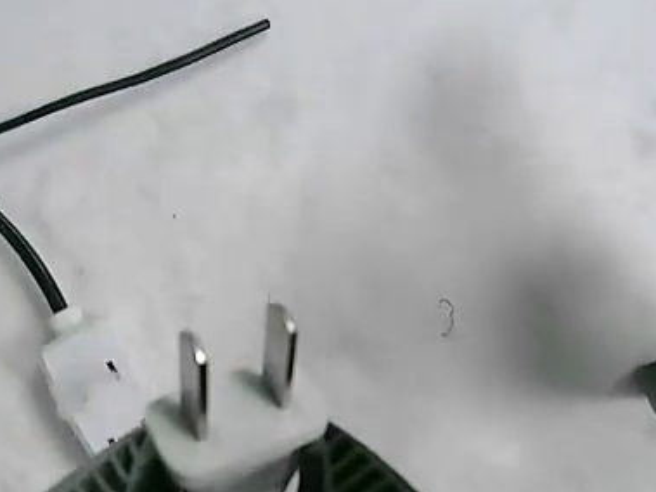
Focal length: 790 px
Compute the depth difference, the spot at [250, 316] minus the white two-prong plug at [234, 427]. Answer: Roughly 160 millimeters
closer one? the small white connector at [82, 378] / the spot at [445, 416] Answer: The small white connector at [82, 378]
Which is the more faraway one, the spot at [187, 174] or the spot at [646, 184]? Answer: The spot at [646, 184]
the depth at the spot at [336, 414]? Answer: Roughly 283 millimeters
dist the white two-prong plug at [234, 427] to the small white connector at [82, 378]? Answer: Roughly 150 millimeters
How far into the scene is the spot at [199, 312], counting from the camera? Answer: Roughly 275 millimeters
